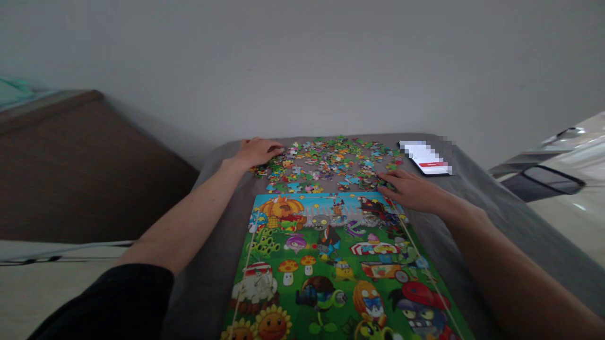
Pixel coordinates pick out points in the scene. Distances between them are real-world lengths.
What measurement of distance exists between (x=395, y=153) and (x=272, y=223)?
0.387m

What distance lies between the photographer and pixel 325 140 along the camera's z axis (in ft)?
1.488

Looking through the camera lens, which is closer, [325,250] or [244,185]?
[325,250]

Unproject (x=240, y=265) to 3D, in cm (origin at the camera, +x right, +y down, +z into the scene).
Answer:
(-10.1, 19.3, 23.2)

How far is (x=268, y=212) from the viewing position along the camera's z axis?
0.985ft

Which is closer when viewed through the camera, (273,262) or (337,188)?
(273,262)

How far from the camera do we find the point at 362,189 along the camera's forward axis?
33.7 centimetres

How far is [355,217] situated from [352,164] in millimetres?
173

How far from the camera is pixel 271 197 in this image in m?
0.325

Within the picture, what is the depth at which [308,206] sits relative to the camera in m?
0.309

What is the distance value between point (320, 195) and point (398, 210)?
15.6 centimetres

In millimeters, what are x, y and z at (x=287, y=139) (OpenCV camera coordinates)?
(-62, -129, 467)

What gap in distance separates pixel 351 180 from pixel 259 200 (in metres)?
0.214

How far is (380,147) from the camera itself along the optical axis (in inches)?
17.15

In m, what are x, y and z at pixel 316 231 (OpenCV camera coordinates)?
(0.018, 0.146, 0.270)

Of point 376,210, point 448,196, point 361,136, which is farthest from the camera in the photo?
point 361,136

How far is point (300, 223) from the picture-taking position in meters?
0.282

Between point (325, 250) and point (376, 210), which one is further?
point (376, 210)

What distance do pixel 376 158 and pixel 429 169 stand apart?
0.121 metres

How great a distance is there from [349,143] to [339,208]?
266 mm

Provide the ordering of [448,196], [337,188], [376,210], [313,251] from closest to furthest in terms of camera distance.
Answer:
[448,196] < [313,251] < [376,210] < [337,188]

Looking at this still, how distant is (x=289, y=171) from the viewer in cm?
37.2

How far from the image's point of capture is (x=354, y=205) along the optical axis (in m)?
0.308
